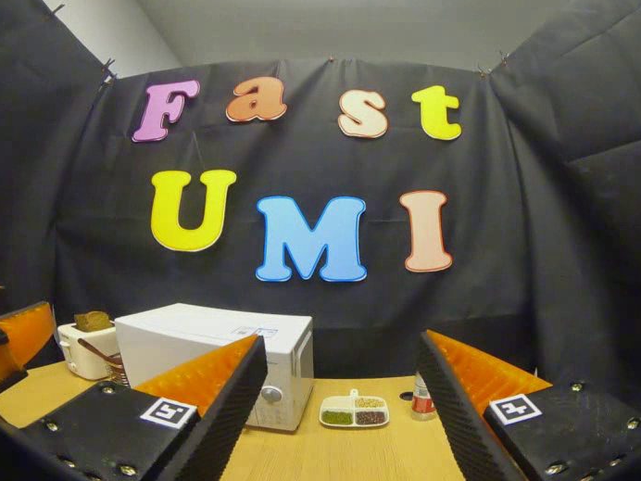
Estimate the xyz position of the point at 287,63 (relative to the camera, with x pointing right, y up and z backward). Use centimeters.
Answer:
(-15.2, 83.1, -102.0)

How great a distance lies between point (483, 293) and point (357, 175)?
0.61 metres

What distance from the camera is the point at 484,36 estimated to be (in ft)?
4.86

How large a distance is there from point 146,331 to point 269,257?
1.610 ft

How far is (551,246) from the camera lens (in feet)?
2.19

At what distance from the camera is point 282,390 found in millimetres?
463

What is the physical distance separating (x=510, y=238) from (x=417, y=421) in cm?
70.5

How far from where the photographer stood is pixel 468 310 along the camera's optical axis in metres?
0.83

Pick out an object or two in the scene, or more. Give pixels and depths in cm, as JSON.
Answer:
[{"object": "small bottle", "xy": [422, 402], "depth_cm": 49.8}, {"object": "microwave", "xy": [221, 326], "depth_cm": 58.8}]

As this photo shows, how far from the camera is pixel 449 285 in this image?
863 millimetres

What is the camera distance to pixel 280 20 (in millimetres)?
1669

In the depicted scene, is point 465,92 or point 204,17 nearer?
point 465,92

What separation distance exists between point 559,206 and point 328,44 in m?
2.17

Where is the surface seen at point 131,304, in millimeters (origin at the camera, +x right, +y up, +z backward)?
(-695, -281, -901)

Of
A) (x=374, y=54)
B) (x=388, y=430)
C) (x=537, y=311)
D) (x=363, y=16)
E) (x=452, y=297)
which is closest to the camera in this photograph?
(x=388, y=430)

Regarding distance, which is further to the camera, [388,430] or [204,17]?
[204,17]

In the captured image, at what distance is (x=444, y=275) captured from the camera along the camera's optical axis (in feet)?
2.87

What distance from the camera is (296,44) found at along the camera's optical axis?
1900 mm
